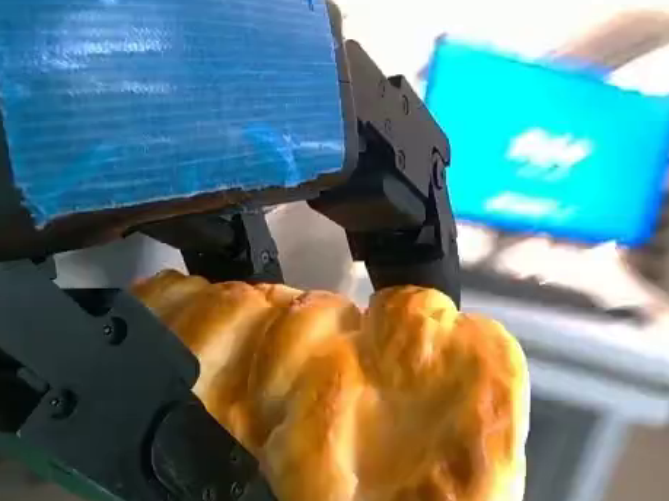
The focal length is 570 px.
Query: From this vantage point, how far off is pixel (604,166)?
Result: about 1170 millimetres
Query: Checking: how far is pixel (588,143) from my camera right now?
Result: about 1152 millimetres
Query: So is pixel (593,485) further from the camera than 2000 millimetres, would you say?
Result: no
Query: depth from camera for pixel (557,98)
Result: about 1120 millimetres
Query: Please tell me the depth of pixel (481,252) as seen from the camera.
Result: about 1322 millimetres
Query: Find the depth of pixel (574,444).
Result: about 1132 millimetres
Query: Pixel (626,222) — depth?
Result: about 1207 millimetres
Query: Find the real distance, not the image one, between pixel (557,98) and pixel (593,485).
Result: about 788 millimetres
